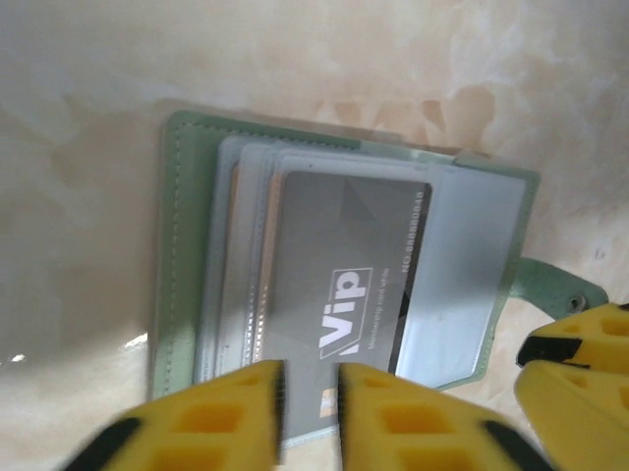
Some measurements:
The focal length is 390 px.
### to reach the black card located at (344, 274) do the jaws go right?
yep

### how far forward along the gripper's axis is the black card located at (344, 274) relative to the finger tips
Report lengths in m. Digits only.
0.033

